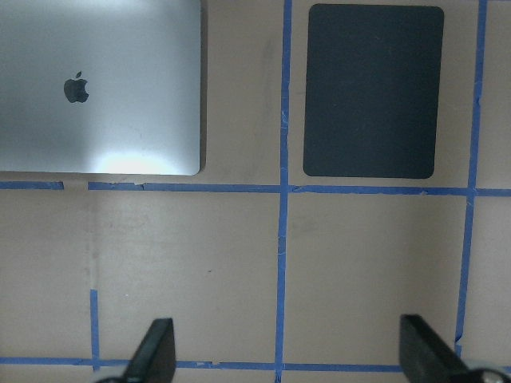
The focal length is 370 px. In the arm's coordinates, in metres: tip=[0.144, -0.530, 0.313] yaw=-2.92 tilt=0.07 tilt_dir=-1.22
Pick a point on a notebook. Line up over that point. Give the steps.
Notebook: at (101, 87)
Where the gripper would land: (269, 227)
Offset right in the picture ≈ -0.204 m
Offset up in the picture ≈ 0.178 m
Picture right, in the arm's axes = (cos(yaw), sin(yaw)) = (cos(-2.92), sin(-2.92)) = (-0.976, -0.220)
Picture up, in the arm's axes = (-sin(yaw), cos(yaw)) = (0.220, -0.976)
Move = offset right × picture right + offset up × picture up = -0.204 × (-0.976, -0.220) + 0.178 × (0.220, -0.976) = (0.238, -0.129) m
New position = tip + move = (0.144, -0.530) + (0.238, -0.129) = (0.382, -0.659) m
Length of the move = √(0.238² + (-0.129)²) = 0.271 m
Already lined up (within 0.02 m)? 0.271 ≥ 0.02, so no
